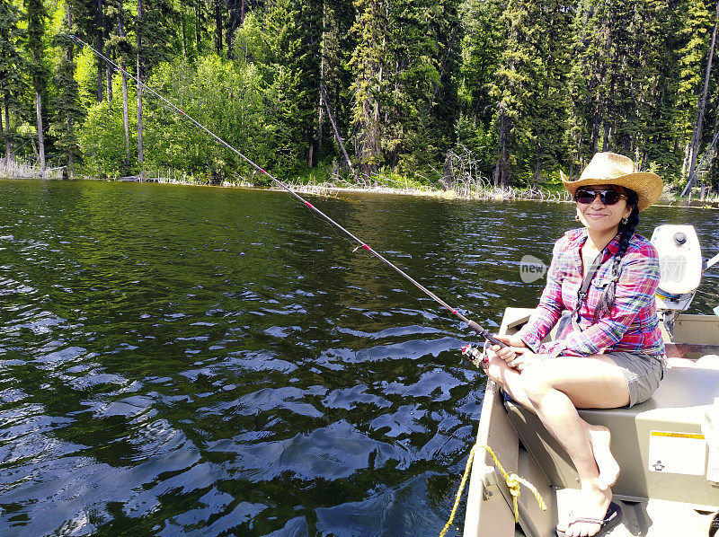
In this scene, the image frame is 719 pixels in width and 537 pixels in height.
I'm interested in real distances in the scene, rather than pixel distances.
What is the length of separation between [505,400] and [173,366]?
3.55 m

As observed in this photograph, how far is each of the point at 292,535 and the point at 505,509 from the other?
1295mm

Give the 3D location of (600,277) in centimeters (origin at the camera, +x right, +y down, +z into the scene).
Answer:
(161, 6, 324)

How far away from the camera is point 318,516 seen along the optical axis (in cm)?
316

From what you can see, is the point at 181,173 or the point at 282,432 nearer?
the point at 282,432

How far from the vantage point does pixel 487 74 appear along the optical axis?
46.7 m

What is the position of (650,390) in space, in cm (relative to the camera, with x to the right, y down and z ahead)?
(185, 78, 310)

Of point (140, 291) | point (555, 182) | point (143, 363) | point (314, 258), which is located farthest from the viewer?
point (555, 182)

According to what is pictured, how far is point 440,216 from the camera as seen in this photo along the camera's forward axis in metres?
20.7

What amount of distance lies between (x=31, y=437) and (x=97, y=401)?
64 centimetres

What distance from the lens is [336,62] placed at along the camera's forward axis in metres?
42.0

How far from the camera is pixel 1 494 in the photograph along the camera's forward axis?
3270 mm

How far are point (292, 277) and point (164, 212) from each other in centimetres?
1085

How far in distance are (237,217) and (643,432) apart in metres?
16.3

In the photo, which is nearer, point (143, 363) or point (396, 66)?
point (143, 363)

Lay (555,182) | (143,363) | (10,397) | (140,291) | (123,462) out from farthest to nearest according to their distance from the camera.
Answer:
(555,182) → (140,291) → (143,363) → (10,397) → (123,462)

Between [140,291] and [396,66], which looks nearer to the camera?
[140,291]

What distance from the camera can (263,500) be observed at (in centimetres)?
330

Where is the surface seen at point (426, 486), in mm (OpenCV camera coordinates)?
(486, 1583, 3537)

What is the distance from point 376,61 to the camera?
3759 cm

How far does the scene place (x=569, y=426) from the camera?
2.87 m

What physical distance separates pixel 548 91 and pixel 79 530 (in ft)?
151

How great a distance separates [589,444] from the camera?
114 inches
